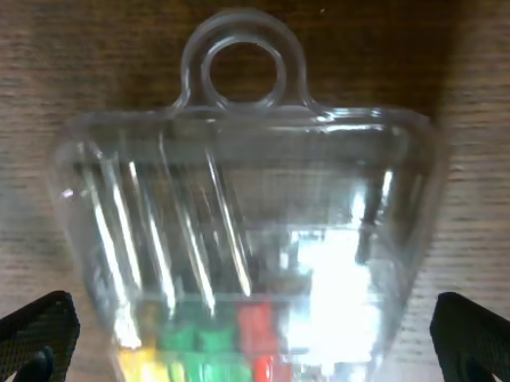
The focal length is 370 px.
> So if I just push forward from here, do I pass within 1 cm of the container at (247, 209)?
no
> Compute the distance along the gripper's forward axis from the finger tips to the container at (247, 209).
0.8 cm.
